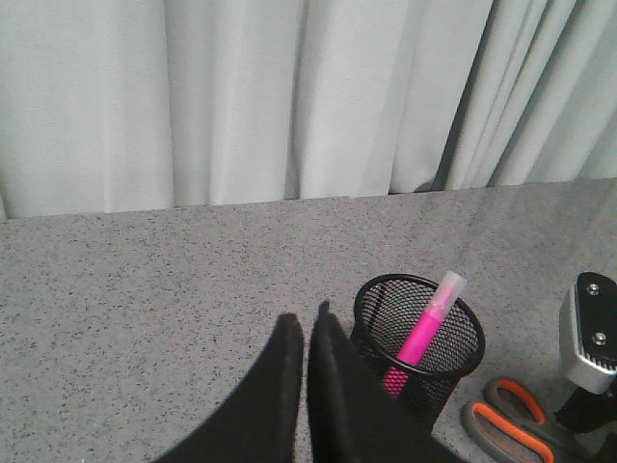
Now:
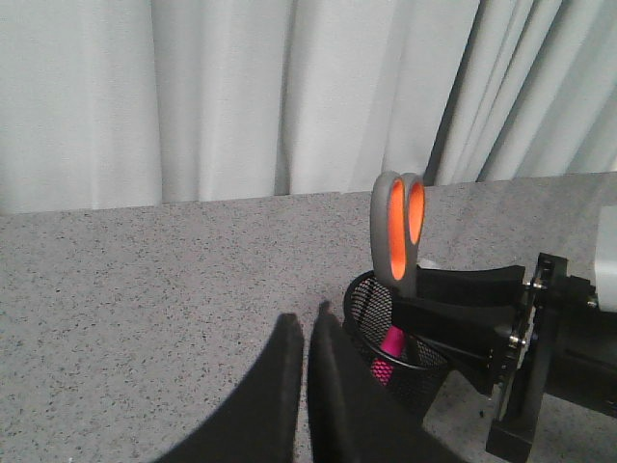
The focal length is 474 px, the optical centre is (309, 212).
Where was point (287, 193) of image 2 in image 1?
[297, 197]
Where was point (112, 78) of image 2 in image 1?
[126, 83]
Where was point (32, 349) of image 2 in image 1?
[45, 351]
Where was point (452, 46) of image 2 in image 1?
[463, 51]
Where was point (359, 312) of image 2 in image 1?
[369, 316]
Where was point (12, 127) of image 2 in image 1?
[27, 132]
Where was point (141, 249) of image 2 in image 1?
[152, 252]
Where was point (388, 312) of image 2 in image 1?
[399, 317]
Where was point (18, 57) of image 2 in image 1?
[34, 62]
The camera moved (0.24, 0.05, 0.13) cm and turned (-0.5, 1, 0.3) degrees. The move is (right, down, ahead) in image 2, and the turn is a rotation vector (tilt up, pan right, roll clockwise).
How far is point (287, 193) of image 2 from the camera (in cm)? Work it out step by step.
Same point in image 1: (297, 197)
Lens distortion: small
Without the rotation = (297, 197) rotated by (0.5, -1, -0.3) degrees = (289, 193)
Parallax in x = 289 − 287 = 2 px, too small to triangulate
Depth ≈ 60.1 cm
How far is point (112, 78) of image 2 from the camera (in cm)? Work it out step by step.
Same point in image 1: (126, 83)
Lens distortion: small
Without the rotation = (126, 83) rotated by (0.5, -1, -0.3) degrees = (115, 79)
Parallax in x = 115 − 112 = 3 px, too small to triangulate
Depth ≈ 41.3 cm
